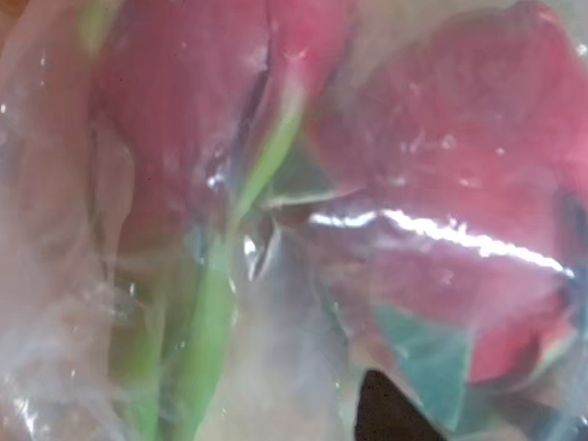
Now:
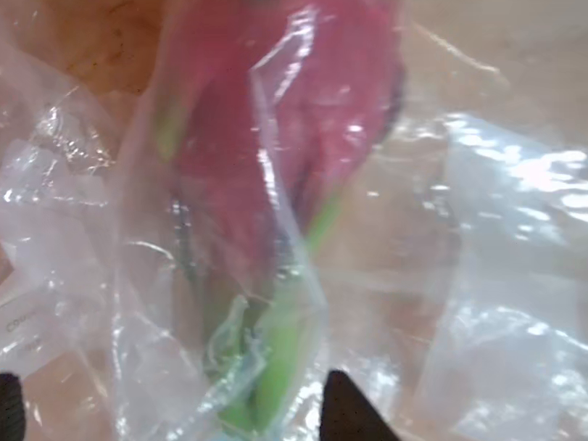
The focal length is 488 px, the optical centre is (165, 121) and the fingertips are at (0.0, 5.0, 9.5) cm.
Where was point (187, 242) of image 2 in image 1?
[97, 180]
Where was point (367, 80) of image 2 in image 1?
out of view
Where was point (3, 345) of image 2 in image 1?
out of view
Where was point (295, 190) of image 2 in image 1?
[248, 99]
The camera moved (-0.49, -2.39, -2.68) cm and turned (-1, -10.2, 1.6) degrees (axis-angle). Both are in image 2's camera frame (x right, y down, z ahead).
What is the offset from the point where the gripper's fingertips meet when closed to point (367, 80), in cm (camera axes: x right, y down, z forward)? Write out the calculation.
In image 1: out of view, so can't triangulate
Estimated depth ≈ 15.2 cm
Right of the camera = (x - centre x) · depth / focal length = (367 - 165) · 15.2 / 488 = 6.3 cm
Down from the camera = (y - centre y) · depth / focal length = (80 - 121) · 15.2 / 488 = -1.3 cm
From the fingertips = (right, down, depth) - fingertips = (6.3, -1.3, 15.2) - (0.0, 5.0, 9.5) = (6.3, -6.3, 5.7) cm
Between the fingers? no
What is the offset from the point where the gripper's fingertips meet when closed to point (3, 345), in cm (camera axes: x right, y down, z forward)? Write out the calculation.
In image 1: out of view, so can't triangulate
Estimated depth ≈ 21.3 cm
Right of the camera ≈ -7.1 cm
Down from the camera ≈ 9.2 cm
From the fingertips = (right, down, depth) - fingertips = (-7.1, 9.2, 21.3) - (0.0, 5.0, 9.5) = (-7.1, 4.2, 11.8) cm
Between the fingers? no
